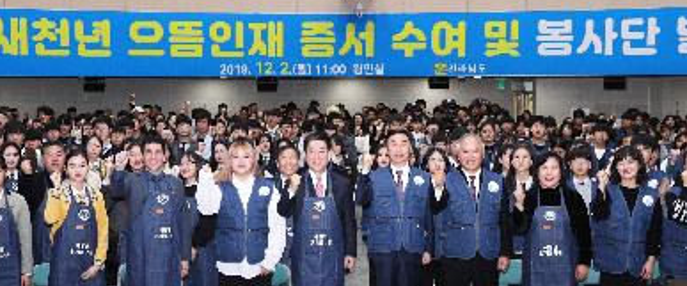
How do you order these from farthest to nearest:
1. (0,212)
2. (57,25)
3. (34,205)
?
(57,25), (34,205), (0,212)

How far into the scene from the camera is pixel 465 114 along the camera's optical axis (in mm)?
15493

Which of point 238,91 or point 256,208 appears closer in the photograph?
point 256,208

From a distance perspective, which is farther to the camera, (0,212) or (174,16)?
(174,16)

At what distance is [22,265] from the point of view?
22.9 feet

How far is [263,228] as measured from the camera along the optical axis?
22.9 feet

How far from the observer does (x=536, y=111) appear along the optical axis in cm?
2085

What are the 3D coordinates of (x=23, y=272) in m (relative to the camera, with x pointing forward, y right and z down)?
(6.96, -2.40, 0.97)

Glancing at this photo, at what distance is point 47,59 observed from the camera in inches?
711

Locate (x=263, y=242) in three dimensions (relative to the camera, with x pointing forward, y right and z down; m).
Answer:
(6.97, -0.60, 0.75)

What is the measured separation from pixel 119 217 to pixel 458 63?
498 inches

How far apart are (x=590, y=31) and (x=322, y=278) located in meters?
13.3

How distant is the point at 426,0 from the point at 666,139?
755 cm

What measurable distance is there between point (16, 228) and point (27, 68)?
11692 mm

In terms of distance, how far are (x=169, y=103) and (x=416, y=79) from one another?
556 centimetres

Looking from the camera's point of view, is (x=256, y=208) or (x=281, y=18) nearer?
(x=256, y=208)

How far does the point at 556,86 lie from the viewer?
2062 centimetres

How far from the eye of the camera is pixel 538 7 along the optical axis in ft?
62.3

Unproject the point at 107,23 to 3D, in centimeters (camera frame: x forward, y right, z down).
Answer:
(1845, -472, -238)

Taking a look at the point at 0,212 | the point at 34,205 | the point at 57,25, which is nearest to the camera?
the point at 0,212

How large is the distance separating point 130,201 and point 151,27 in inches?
471

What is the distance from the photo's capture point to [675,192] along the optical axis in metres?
7.08

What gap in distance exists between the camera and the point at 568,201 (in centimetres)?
704
